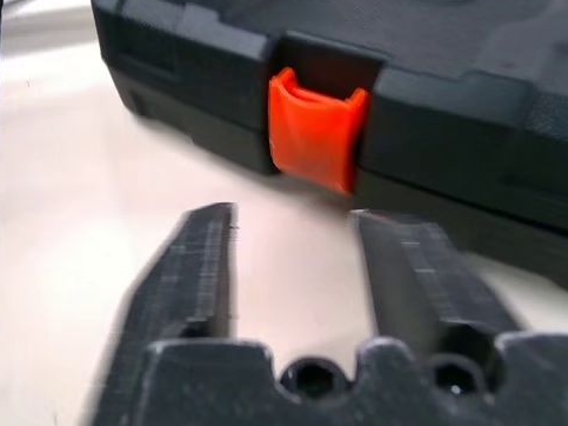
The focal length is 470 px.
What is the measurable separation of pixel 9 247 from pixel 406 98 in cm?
14.2

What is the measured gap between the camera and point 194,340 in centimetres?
6.7

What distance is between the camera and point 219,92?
16.1 centimetres

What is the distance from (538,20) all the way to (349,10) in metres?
0.056

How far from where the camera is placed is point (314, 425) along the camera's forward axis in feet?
0.157

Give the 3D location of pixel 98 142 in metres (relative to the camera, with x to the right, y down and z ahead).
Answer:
(-0.081, -0.031, 0.198)

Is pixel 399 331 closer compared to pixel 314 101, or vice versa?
pixel 399 331

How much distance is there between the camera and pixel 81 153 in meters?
0.194

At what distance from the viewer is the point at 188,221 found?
0.092 meters

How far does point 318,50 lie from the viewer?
5.48 inches

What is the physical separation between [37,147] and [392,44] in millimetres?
154

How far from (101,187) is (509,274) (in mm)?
148

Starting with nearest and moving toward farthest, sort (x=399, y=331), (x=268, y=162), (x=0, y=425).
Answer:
(x=399, y=331)
(x=0, y=425)
(x=268, y=162)

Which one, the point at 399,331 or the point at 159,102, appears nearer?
the point at 399,331

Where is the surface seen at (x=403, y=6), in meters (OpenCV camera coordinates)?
(0.039, -0.067, 0.151)

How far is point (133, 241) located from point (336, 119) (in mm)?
81

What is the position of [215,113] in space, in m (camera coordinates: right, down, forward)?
(-0.025, -0.037, 0.169)

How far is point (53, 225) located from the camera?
0.167 m

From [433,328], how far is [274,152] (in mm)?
101

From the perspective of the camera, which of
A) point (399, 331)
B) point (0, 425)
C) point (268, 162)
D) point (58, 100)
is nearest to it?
point (399, 331)

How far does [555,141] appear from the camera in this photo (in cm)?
11.2

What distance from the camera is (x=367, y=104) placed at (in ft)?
0.451
